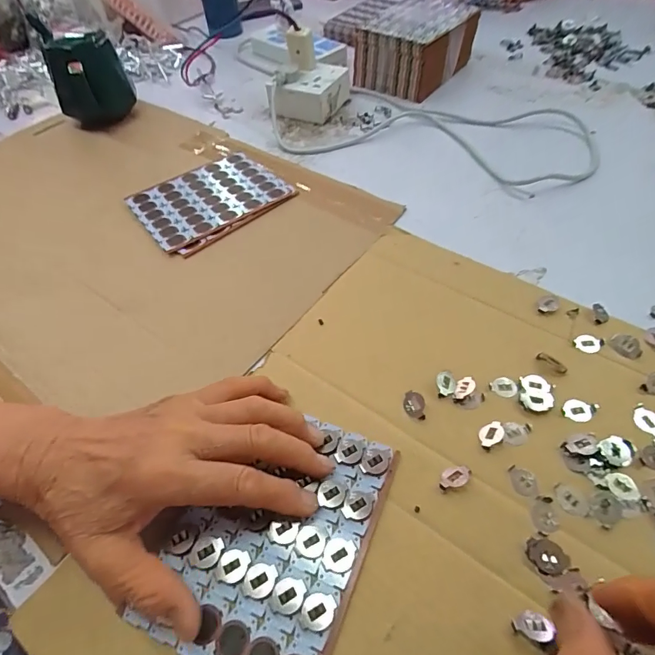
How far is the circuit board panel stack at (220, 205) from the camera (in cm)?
46.5
